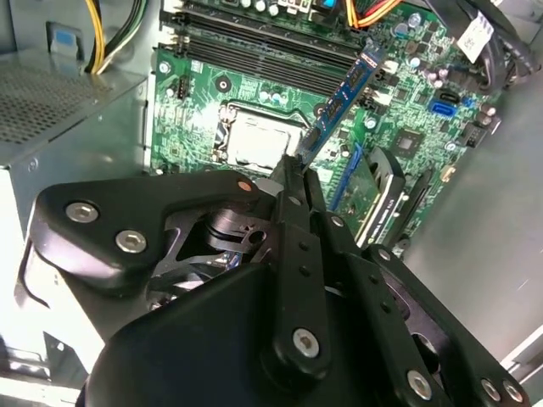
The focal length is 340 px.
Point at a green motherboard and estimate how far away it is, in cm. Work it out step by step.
Pixel: (223, 116)
Edge pixels: (159, 48), (467, 149)
Span in pixels = √((467 − 159)² + (149 − 48)²) = 324 px
Actual span ≈ 24.1 cm
Depth = focal length × actual span ÷ span in pixels = 340 × 24.1 ÷ 324 = 25.3 cm
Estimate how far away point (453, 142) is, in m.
0.256
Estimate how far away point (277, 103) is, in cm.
25.1
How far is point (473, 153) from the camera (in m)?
0.256
